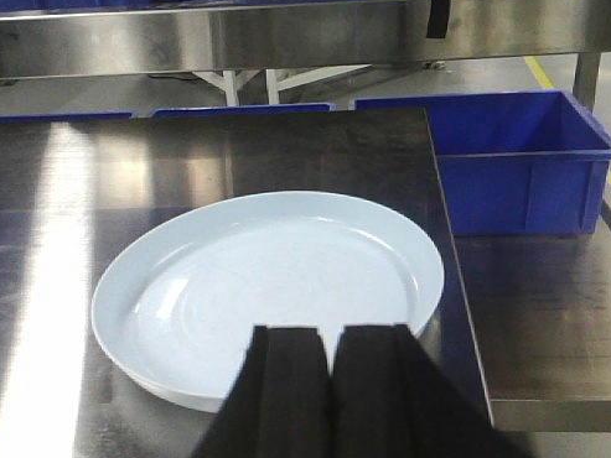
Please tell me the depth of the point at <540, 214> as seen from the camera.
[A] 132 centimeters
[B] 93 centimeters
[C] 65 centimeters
[B] 93 centimeters
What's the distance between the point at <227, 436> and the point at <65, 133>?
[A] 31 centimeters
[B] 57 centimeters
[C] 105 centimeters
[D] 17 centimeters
[B] 57 centimeters
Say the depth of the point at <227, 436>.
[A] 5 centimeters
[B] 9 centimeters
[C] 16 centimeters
[B] 9 centimeters
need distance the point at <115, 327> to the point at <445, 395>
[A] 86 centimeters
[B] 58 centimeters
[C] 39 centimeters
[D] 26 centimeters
[D] 26 centimeters
